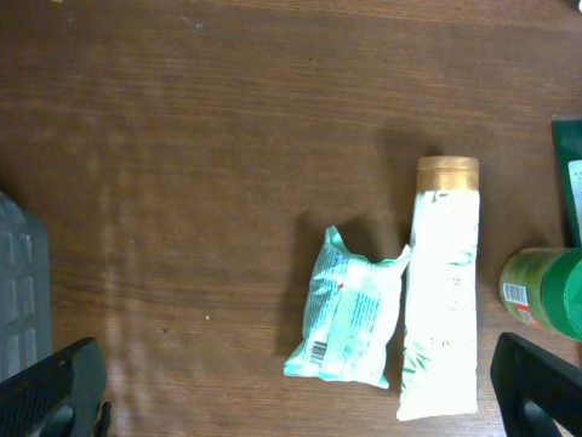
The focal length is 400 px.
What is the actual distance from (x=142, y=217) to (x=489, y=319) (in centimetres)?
31.5

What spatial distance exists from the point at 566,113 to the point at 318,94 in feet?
0.758

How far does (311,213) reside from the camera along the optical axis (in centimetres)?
34.4

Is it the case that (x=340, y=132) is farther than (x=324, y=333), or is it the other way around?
(x=340, y=132)

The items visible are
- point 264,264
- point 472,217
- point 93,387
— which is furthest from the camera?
point 264,264

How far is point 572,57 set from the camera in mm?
358

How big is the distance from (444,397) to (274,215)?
20.3cm

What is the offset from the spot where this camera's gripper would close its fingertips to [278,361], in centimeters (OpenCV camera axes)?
(-1.2, 8.7, 23.9)

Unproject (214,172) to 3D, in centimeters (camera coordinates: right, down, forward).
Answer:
(-6.7, -4.0, 34.5)

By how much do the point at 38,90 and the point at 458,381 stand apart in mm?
433

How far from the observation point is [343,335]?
12.06 inches

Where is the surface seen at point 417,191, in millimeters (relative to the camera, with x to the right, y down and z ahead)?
(104, -22, 321)

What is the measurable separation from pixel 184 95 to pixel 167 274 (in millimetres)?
158

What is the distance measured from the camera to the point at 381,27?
358 millimetres

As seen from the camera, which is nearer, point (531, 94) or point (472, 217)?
point (472, 217)

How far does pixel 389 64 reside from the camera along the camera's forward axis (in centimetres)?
35.5

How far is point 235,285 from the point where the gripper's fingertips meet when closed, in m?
0.249

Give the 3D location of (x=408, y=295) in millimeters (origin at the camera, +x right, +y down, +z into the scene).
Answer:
(95, 62, 317)

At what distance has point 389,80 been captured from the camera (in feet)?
1.162

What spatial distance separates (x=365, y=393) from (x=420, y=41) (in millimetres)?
318

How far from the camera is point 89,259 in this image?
1.108ft

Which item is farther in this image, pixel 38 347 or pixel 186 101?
pixel 186 101

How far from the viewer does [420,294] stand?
0.310 meters

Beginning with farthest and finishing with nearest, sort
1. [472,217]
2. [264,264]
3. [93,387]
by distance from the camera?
[264,264] → [472,217] → [93,387]

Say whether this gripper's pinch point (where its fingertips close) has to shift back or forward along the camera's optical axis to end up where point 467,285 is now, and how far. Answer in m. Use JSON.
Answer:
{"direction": "forward", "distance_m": 0.205}

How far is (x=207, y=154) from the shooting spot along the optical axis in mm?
346

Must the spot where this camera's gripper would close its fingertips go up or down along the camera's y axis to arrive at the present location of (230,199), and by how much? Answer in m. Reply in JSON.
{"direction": "up", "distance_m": 0.050}
